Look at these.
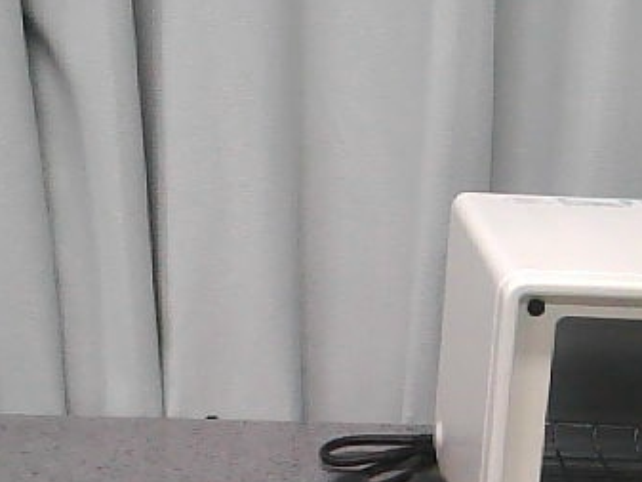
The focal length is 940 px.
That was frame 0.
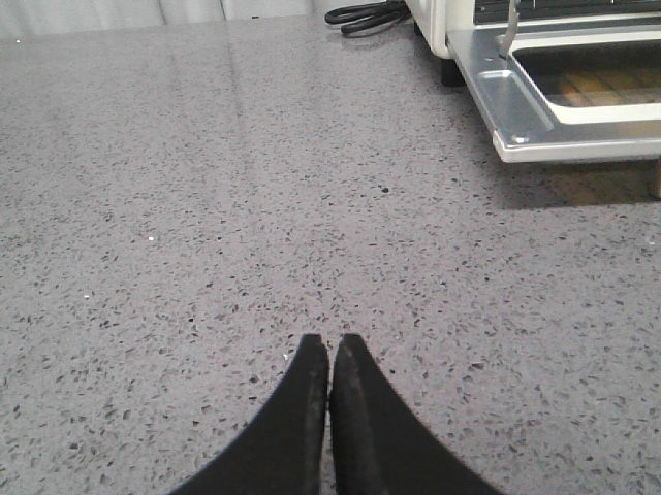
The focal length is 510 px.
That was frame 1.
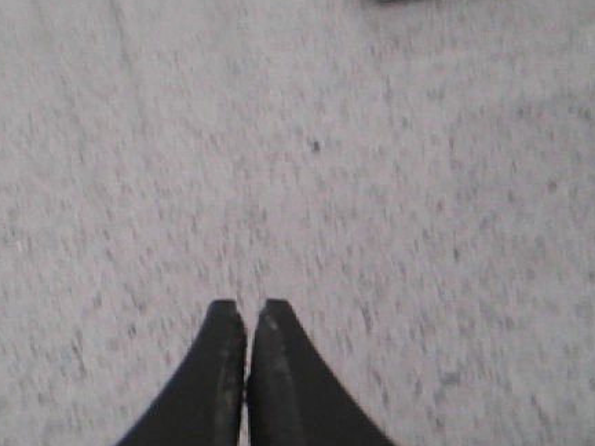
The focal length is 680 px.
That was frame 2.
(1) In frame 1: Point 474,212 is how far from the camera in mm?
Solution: 240 mm
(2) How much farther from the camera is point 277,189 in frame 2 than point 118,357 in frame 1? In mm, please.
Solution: 65 mm
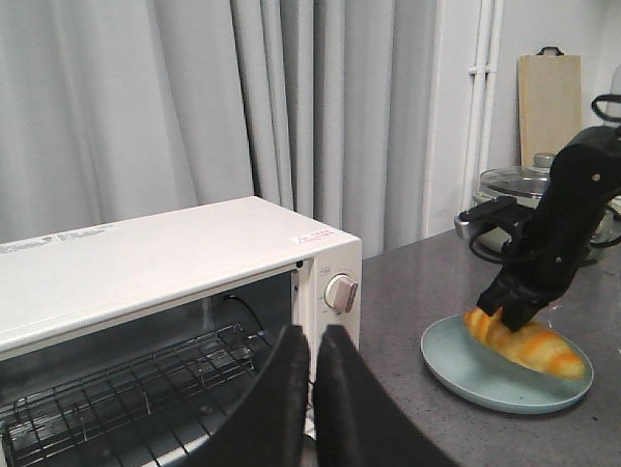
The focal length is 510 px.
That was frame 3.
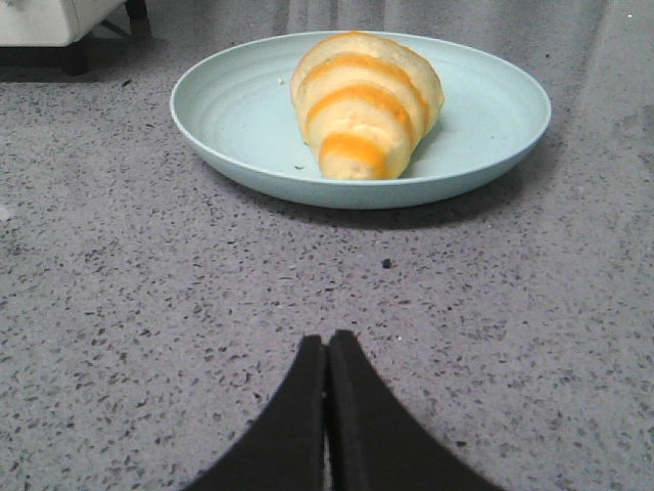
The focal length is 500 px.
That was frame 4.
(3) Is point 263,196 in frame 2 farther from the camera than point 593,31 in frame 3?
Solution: no
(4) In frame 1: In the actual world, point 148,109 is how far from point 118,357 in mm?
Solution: 254 mm
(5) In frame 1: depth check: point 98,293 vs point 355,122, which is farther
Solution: point 355,122
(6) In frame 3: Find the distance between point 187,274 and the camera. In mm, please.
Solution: 429 mm
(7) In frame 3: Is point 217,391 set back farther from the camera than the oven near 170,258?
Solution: yes
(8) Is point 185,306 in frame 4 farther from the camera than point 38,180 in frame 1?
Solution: no
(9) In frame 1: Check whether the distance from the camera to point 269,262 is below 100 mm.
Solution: no
